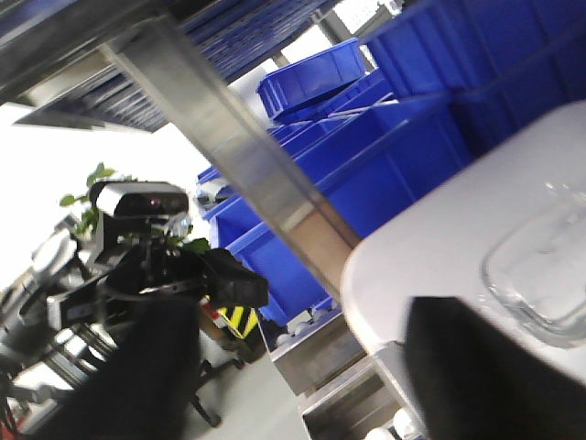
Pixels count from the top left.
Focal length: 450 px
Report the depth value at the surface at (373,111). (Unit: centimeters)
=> 95 cm
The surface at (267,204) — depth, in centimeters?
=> 50 cm
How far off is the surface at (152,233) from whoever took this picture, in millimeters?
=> 383 mm
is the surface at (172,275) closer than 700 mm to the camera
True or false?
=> True
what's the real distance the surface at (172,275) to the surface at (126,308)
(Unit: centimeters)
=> 4 cm
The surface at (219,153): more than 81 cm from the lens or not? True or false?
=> False
